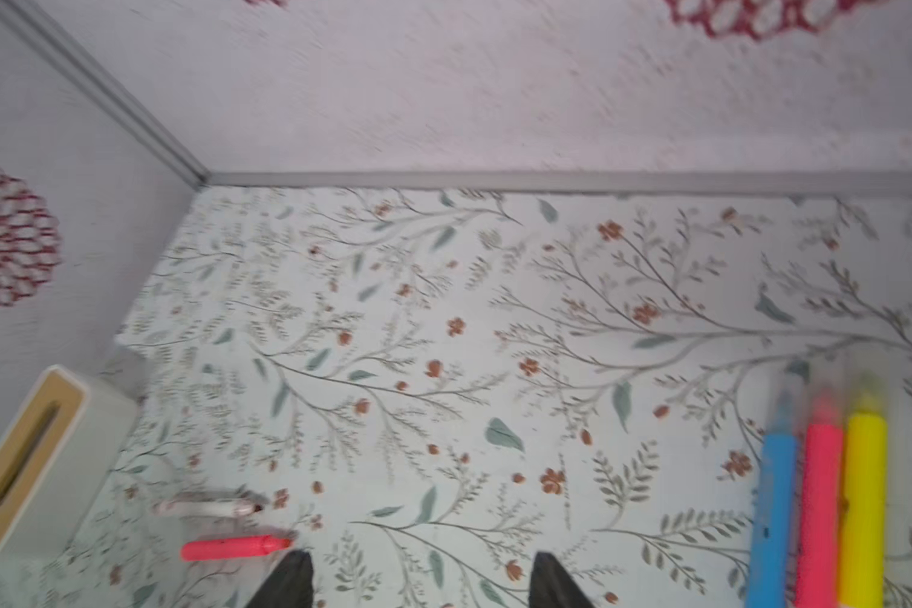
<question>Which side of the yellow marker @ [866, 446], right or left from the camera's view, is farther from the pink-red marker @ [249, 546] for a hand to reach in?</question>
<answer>Right.</answer>
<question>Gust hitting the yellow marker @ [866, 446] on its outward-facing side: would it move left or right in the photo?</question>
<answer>Left.</answer>
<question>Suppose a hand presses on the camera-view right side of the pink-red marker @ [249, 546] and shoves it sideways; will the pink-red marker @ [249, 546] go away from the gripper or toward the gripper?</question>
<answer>Away from the gripper.</answer>
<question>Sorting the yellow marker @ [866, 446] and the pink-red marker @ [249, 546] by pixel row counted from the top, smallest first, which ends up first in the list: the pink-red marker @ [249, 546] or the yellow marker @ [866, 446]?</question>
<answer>The yellow marker.</answer>
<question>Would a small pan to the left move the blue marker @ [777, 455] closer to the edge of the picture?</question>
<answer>Yes.</answer>
